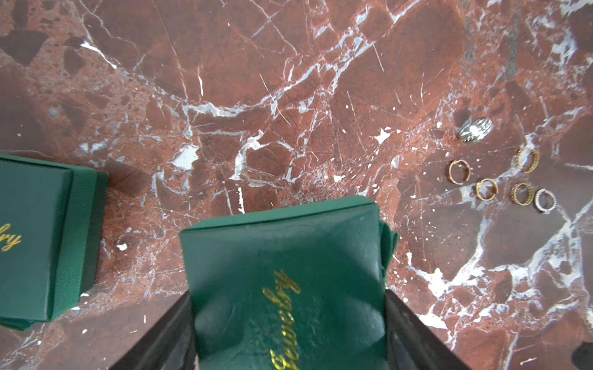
<question>Of point 357,328 and point 464,265, is the latter farther from the camera? Yes or no?</question>
<answer>yes</answer>
<question>What is the distance between the camera and the red veined marble worktop at 289,96 in millimetres? A rough figure will do.</question>
<answer>165</answer>
<question>Guess how far point 377,90 is from the lens. Report lengths in millimetres. A rough figure will do.</question>
<answer>173</answer>
